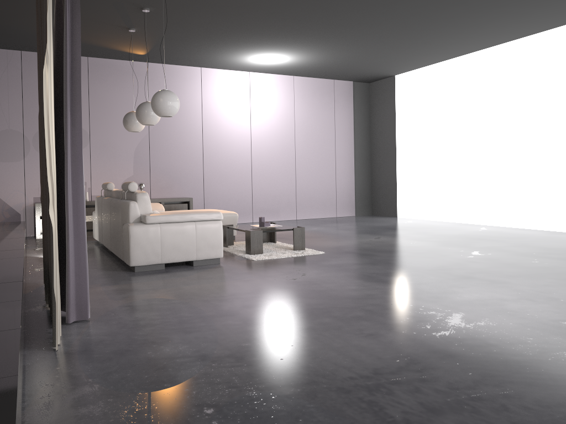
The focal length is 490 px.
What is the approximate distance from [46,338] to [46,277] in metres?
0.79

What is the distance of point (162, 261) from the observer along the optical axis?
470cm

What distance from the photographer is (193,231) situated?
483 centimetres

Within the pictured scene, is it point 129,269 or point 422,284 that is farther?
point 129,269

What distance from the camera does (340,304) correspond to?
10.8 feet

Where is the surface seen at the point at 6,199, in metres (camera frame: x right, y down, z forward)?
(-4.40, 0.19, 7.78)

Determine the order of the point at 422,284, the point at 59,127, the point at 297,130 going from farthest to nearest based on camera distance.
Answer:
the point at 297,130 → the point at 422,284 → the point at 59,127

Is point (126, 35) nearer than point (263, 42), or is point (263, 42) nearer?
point (126, 35)

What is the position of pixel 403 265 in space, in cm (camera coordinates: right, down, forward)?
(116, 75, 471)

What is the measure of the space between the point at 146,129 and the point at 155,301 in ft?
19.2

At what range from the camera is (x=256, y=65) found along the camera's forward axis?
30.1ft

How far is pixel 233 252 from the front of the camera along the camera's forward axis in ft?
18.6

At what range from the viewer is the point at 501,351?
7.72 feet

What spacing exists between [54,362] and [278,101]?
8.18 meters

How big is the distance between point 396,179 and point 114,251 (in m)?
6.67

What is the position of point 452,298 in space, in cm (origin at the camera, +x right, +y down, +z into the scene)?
(117, 77, 338)

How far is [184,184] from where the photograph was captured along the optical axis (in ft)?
29.9

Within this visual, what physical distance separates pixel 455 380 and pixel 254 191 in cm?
788

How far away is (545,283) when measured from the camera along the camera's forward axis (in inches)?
150

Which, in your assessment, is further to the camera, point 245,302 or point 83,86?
point 83,86

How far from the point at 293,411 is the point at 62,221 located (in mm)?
2190

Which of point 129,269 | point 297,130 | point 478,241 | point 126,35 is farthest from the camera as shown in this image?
point 297,130

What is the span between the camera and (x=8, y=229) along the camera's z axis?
5.96 meters
